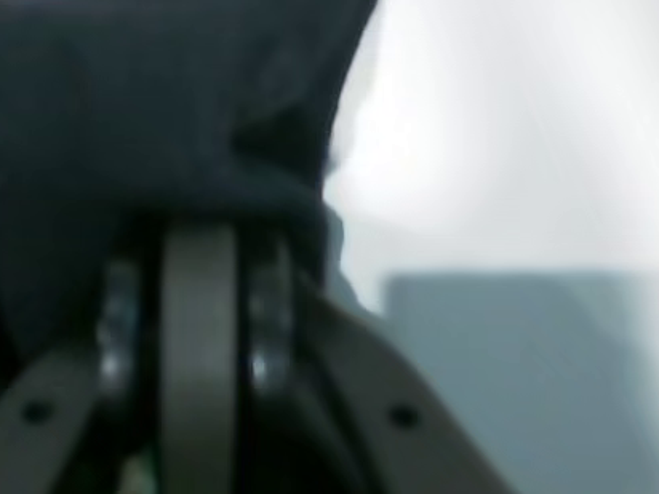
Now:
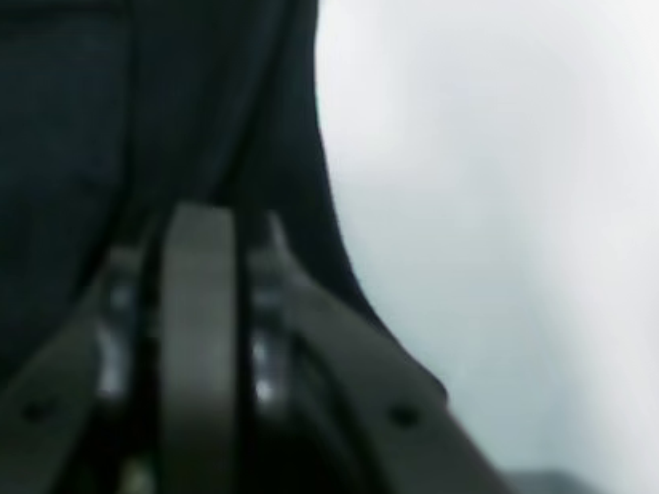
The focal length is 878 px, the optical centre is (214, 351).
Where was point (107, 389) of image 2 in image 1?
on the gripper
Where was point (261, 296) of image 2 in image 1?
on the gripper
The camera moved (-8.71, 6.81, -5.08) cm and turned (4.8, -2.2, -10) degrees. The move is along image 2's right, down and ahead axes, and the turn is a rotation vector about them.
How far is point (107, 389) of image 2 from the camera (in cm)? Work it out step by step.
In image 1: it moves with the camera, so can't triangulate
Estimated depth ≈ 8.9 cm
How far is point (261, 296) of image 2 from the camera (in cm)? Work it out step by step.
In image 1: it moves with the camera, so can't triangulate
Estimated depth ≈ 9.8 cm
